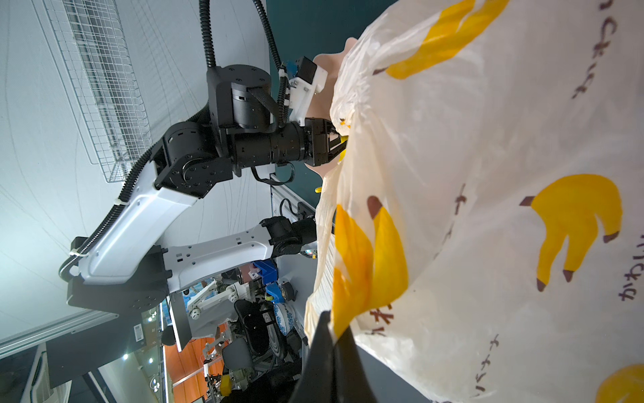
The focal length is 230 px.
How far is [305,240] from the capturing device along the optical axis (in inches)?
22.61

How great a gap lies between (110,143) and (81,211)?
0.184m

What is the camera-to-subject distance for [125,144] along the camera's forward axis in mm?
555

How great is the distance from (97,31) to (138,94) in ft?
0.389

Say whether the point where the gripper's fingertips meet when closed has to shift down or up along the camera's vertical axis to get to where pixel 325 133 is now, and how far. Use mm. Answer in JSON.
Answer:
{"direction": "up", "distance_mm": 139}

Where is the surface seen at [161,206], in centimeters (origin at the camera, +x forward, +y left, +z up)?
(28.2, 21.2, -1.3)

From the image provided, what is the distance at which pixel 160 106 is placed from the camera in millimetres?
575

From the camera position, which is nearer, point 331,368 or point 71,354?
point 331,368

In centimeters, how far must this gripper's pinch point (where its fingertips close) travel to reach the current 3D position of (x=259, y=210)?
85.5

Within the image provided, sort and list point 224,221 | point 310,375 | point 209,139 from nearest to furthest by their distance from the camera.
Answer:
point 310,375 → point 209,139 → point 224,221

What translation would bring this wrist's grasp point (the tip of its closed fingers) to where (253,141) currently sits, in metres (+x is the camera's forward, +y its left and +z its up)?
(0.204, 0.101, 0.118)

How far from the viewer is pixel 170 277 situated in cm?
37.2

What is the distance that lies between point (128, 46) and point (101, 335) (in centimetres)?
79.5

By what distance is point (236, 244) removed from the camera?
45.3cm

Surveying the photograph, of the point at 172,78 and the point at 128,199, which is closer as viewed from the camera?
the point at 128,199

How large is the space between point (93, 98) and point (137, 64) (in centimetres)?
11.5

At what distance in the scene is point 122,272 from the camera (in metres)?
0.313

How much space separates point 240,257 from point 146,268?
150mm

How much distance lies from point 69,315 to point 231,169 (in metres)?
0.789

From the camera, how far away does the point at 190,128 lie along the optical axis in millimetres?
263

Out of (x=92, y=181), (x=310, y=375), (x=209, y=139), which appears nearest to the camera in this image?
(x=310, y=375)

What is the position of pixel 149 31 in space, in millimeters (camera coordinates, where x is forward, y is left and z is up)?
(510, 411, 347)

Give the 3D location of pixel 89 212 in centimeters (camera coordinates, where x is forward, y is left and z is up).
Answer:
(57.2, 61.3, -3.9)

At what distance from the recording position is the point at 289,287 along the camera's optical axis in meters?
0.920

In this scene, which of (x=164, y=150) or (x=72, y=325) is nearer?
(x=164, y=150)

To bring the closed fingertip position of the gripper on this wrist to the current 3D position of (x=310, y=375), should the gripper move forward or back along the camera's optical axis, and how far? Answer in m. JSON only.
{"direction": "back", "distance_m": 0.032}

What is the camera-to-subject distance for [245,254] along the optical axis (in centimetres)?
46.1
